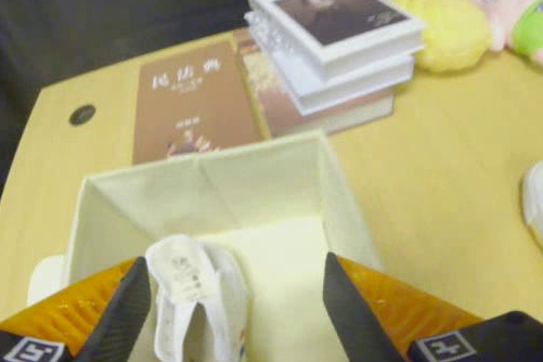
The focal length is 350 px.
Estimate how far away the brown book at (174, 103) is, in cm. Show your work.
Physical span ≈ 16.3 cm
Edge pixels: (135, 111), (245, 90)
Span in pixels = √((245 − 135)² + (111 − 90)²) = 112 px
Depth = focal length × physical span ÷ span in pixels = 350 × 16.3 ÷ 112 = 50.9 cm
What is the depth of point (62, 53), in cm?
82.7
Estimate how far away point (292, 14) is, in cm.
49.1
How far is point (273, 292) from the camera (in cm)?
31.1
